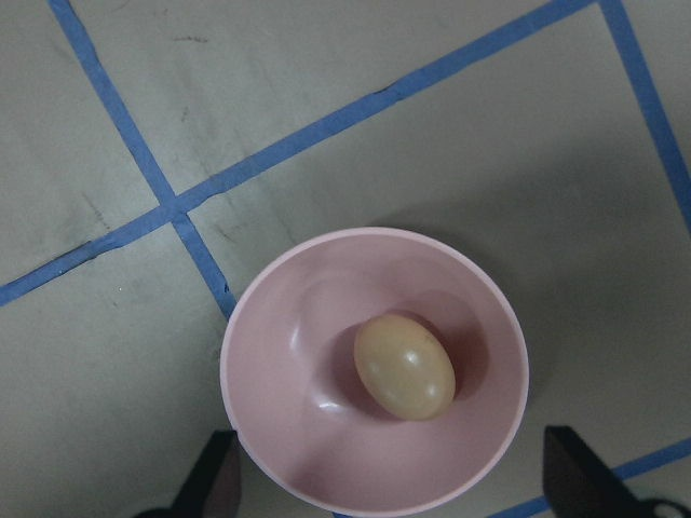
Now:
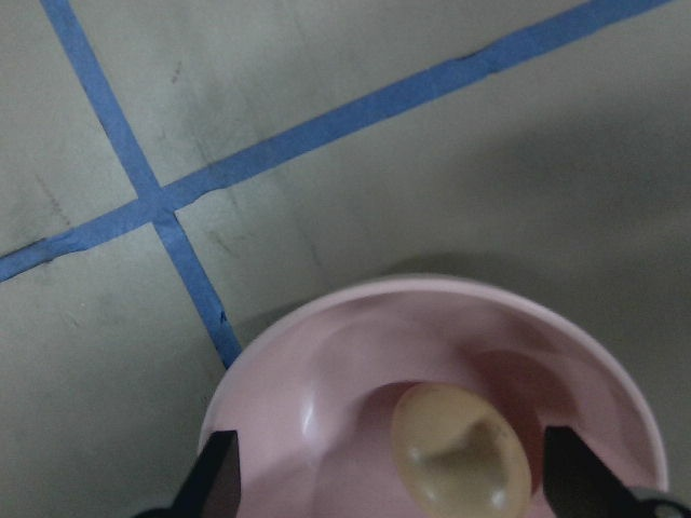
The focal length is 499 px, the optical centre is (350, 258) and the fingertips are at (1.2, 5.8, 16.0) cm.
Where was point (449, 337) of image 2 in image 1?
[390, 284]
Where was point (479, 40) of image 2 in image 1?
[388, 79]
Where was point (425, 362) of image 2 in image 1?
[377, 306]
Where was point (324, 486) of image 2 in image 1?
[311, 406]
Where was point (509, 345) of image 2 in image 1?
[430, 285]
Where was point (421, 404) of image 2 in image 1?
[373, 329]
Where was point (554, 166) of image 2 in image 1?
[448, 160]
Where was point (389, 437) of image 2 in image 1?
[354, 360]
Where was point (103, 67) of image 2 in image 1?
[131, 114]
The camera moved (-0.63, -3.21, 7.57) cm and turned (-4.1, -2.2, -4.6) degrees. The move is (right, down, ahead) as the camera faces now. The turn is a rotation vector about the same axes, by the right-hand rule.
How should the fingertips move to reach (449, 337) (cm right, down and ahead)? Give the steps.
Same point in image 1: (390, 284)
Lens distortion: small
Corrected for the turn = (390, 284) rotated by (4.1, 2.2, 4.6) degrees = (408, 252)
Disparity in y = 252 - 337 = -85 px
Pixels from centre = 252 - 258 = -6 px
Depth = (focal length * move down - pixels from centre * move ahead) / disparity = (499 * (-3.21) - (-6) * 7.57) / (-85) = (-1601.79 - (-45.42)) / (-85) = -1556.37 / (-85) = 18.3 cm
Right of the camera = (x - centre x) * depth / focal length = (449 - 350) * 18.3 / 499 = 3.6 cm
Down from the camera = (y - centre y) * depth / focal length = (337 - 258) * 18.3 / 499 = 2.9 cm
From the fingertips = (right, down, depth) - fingertips = (3.6, 2.9, 18.3) - (1.2, 5.8, 16.0) = (2.4, -2.9, 2.3) cm
Is that point where the fingertips would close? no
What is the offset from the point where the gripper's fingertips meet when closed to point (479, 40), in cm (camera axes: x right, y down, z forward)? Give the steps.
Same point in image 1: (388, 79)
Lens distortion: small
Corrected for the turn = (388, 79) rotated by (4.1, 2.2, 4.6) degrees = (425, 41)
Disparity in x = 425 - 479 = -54 px
Pixels from centre = 425 - 350 = 75 px
Depth = (focal length * move right - pixels from centre * move ahead) / disparity = (499 * (-0.63) - 75 * 7.57) / (-54) = (-314.37 - 567.75) / (-54) = -882.12 / (-54) = 16.3 cm
Right of the camera = (x - centre x) * depth / focal length = (479 - 350) * 16.3 / 499 = 4.2 cm
Down from the camera = (y - centre y) * depth / focal length = (40 - 258) * 16.3 / 499 = -7.1 cm
From the fingertips = (right, down, depth) - fingertips = (4.2, -7.1, 16.3) - (1.2, 5.8, 16.0) = (3.0, -12.9, 0.3) cm
Is that point where the fingertips would close? no
